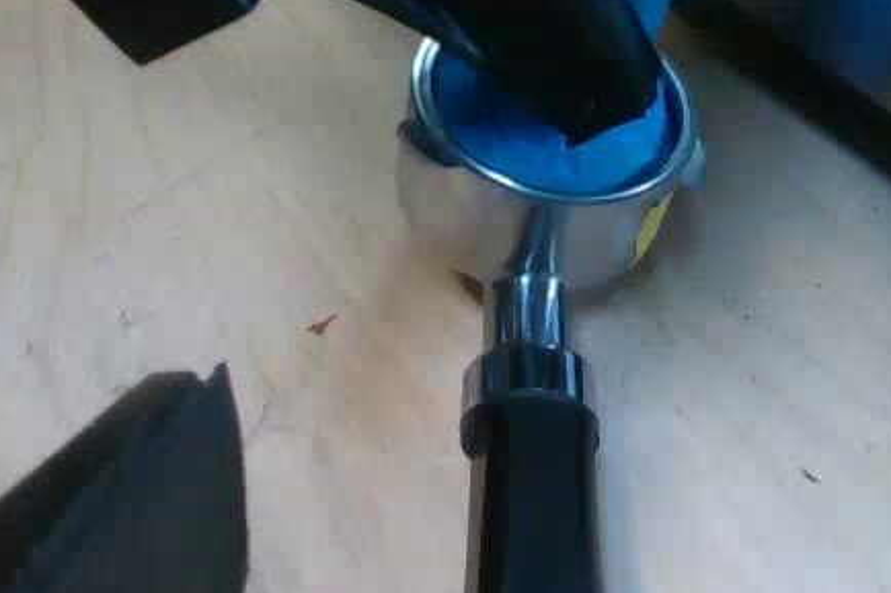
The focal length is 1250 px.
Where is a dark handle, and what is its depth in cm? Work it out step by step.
Location: (534, 561)
Endpoints: (471, 506), (595, 505)
Size in the image = √((595 - 471)² + (506 - 505)²) = 124 px
True size ≈ 2.1 cm
Distance from the camera = focal length × true size / size in the image = 1250 × 2.1 / 124 = 21.2 cm
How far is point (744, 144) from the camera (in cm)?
29.9
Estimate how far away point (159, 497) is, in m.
0.091
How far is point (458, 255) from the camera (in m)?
0.254
